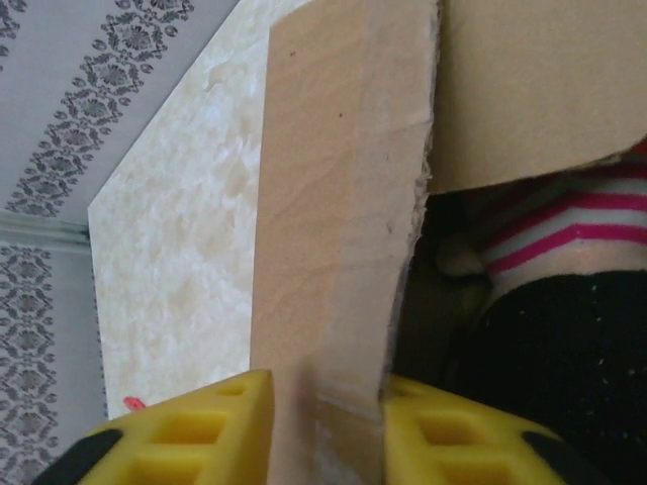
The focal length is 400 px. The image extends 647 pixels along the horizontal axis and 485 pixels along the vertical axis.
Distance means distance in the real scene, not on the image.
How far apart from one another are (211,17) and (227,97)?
0.106 meters

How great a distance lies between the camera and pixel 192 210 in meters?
0.461

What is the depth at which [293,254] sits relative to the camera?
0.115 meters

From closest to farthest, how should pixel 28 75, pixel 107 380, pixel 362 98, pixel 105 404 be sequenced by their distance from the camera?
pixel 362 98, pixel 28 75, pixel 107 380, pixel 105 404

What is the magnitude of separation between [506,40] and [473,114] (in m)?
0.016

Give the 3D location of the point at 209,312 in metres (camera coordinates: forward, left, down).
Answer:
(0.415, 0.112, 0.070)

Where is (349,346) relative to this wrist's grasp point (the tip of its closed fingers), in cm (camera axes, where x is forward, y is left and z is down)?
(0.0, -0.7, -1.1)

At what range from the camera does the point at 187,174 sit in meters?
0.477

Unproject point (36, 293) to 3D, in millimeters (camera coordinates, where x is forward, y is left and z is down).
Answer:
(630, 449, 76)

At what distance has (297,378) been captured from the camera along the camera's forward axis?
0.109 metres

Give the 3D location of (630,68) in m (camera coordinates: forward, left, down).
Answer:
(0.071, -0.056, -0.032)

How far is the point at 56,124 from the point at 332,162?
56.0 cm

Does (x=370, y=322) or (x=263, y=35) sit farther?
(x=263, y=35)

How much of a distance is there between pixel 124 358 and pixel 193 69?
0.387 metres

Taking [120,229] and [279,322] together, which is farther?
[120,229]

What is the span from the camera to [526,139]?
0.083 metres

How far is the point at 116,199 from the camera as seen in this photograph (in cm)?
60.0

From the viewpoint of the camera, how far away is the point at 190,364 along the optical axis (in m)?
0.427

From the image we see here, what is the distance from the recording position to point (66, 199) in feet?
2.116

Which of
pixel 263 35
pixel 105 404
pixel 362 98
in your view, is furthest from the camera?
pixel 105 404

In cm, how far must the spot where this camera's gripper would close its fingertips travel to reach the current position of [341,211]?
4.4

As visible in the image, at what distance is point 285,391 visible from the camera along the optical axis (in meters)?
0.112

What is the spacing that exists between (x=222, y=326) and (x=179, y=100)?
303 millimetres

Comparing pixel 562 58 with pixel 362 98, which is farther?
pixel 362 98

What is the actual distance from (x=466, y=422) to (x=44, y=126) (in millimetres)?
621

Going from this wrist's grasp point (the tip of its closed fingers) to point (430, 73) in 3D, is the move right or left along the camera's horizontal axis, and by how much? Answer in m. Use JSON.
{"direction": "right", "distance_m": 0.024}

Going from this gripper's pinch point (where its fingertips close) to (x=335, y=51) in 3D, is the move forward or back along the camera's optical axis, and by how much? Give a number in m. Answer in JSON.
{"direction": "forward", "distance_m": 0.020}
